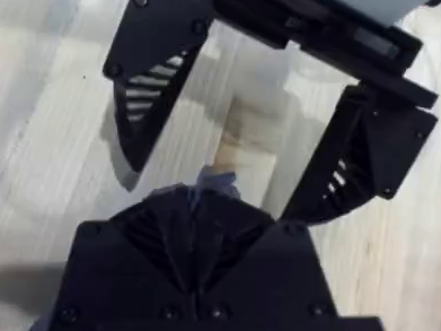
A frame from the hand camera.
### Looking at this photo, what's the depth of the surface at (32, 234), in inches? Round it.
Approximately 11 in.

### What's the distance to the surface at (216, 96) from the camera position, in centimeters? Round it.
Approximately 33 cm.

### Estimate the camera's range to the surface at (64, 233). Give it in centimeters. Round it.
I'd say 28 cm.

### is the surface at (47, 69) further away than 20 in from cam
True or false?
false

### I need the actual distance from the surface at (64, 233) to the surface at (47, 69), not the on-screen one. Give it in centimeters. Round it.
12 cm

